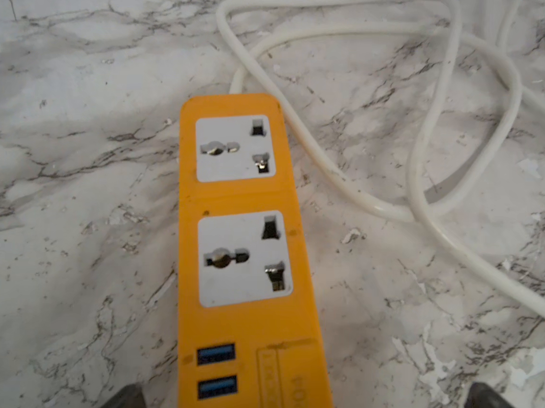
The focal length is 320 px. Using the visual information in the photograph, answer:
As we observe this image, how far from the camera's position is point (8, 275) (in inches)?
5.85

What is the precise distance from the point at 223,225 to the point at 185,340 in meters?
0.040

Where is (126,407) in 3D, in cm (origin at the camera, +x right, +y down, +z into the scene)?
(-3.8, 5.0, 8.7)

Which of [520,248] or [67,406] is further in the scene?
[520,248]

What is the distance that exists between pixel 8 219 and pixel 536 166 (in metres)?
0.289

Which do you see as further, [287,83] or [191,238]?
[287,83]

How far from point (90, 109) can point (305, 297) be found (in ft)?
0.533

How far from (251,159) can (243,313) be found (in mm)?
62

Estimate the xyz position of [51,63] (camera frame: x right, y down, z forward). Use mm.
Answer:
(-133, -79, 211)

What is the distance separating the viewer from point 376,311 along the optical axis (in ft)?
0.476

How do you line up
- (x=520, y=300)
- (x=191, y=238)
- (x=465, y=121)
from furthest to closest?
(x=465, y=121) → (x=520, y=300) → (x=191, y=238)

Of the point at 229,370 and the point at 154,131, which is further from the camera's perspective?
the point at 154,131

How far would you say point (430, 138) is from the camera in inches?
7.66

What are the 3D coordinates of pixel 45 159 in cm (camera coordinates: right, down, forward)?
(-11.6, -2.1, 17.8)

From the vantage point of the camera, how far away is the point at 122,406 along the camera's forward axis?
3.34 inches

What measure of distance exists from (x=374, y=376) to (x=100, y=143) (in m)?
0.176

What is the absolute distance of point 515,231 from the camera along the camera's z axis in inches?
6.55

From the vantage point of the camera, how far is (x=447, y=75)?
0.661ft

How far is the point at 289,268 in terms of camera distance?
0.119 metres

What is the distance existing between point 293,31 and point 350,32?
0.043m

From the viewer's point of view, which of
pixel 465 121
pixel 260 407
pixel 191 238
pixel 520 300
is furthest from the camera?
pixel 465 121

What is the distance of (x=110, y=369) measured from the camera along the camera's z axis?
132 millimetres

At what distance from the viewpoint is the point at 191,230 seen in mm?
125
